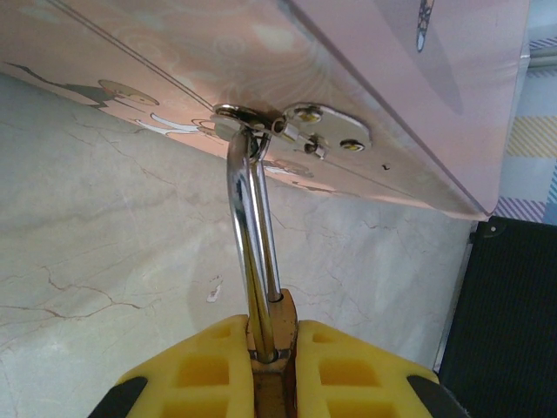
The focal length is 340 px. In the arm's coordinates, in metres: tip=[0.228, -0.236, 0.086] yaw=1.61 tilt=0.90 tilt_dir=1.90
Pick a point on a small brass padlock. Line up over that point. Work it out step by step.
Small brass padlock: pixel (280, 348)
Going straight down, the gripper lands at: (145, 276)
Error right in the image ≈ -0.012 m, after correcting for the viewing angle (in raw pixels, the point is right of the landing spot)
Error up in the image ≈ 0.008 m, after correcting for the viewing angle (in raw pixels, the point is below the landing spot)
Image right, in the arm's axes = (cos(yaw), sin(yaw)) = (cos(1.61), sin(1.61)) = (-0.039, 0.999)
Image up, in the arm's axes = (-sin(yaw), cos(yaw)) = (-0.999, -0.039)
Move = error right × image right + error up × image up = -0.012 × (-0.039, 0.999) + 0.008 × (-0.999, -0.039) = (-0.008, -0.012) m
Goal = tip + move = (0.228, -0.236) + (-0.008, -0.012) = (0.220, -0.248) m
Distance to move = √((-0.008)² + (-0.012)²) = 0.014 m
Lined up before the move (within 0.02 m)? 0.014 < 0.02, so yes
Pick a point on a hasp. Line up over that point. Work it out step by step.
Hasp: pixel (322, 131)
Going straight down, the gripper lands at: (145, 276)
Error right in the image ≈ 0.000 m
Error up in the image ≈ 0.055 m
Image right, in the arm's axes = (cos(yaw), sin(yaw)) = (cos(1.61), sin(1.61)) = (-0.039, 0.999)
Image up, in the arm's axes = (-sin(yaw), cos(yaw)) = (-0.999, -0.039)
Move = error right × image right + error up × image up = 0.000 × (-0.039, 0.999) + 0.055 × (-0.999, -0.039) = (-0.055, -0.002) m
Goal = tip + move = (0.228, -0.236) + (-0.055, -0.002) = (0.173, -0.238) m
Distance to move = √((-0.055)² + (-0.002)²) = 0.055 m
Lined up before the move (within 0.02 m)? 0.055 ≥ 0.02, so no
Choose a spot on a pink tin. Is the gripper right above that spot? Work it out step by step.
Pink tin: pixel (392, 78)
Going straight down, the gripper lands at: (145, 276)
Error right in the image ≈ 0.001 m
Error up in the image ≈ 0.064 m
Image right, in the arm's axes = (cos(yaw), sin(yaw)) = (cos(1.61), sin(1.61)) = (-0.039, 0.999)
Image up, in the arm's axes = (-sin(yaw), cos(yaw)) = (-0.999, -0.039)
Move = error right × image right + error up × image up = 0.001 × (-0.039, 0.999) + 0.064 × (-0.999, -0.039) = (-0.064, -0.001) m
Goal = tip + move = (0.228, -0.236) + (-0.064, -0.001) = (0.164, -0.237) m
Distance to move = √((-0.064)² + (-0.001)²) = 0.064 m
Lined up (within 0.02 m)? 0.064 ≥ 0.02, so no
